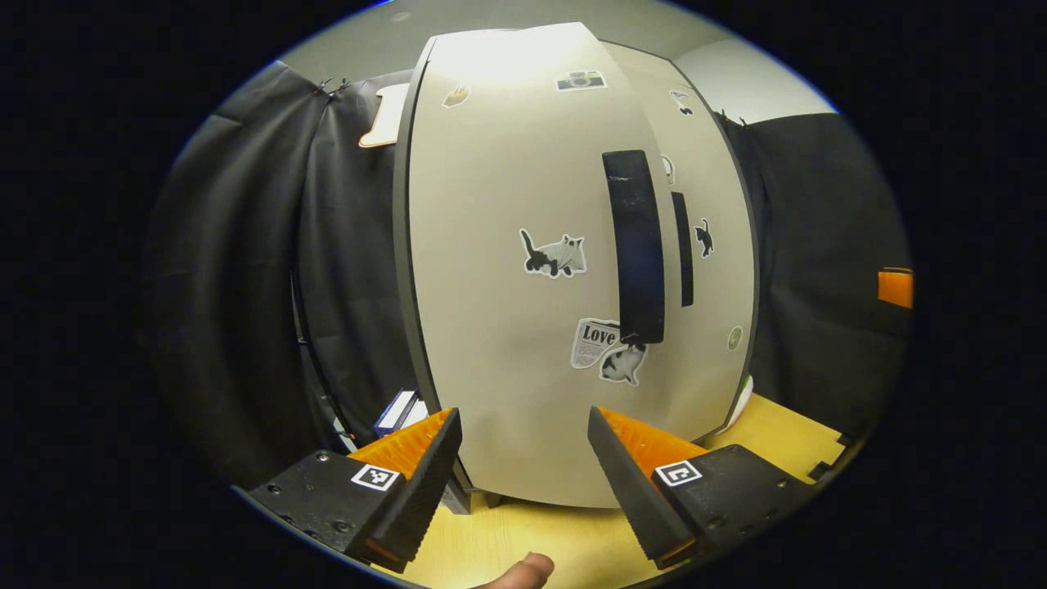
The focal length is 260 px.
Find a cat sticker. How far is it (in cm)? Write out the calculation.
Position in the image: (558, 258)
Edge pixels: (526, 252), (584, 259)
Span in pixels = sqrt((584 - 526)^2 + (259 - 252)^2) = 58 px
True span ≈ 5.4 cm
Depth = focal length * true span / span in pixels = 260 * 5.4 / 58 = 24.2 cm
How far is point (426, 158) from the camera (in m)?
0.213
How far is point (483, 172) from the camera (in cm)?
21.5
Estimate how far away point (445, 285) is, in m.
0.235
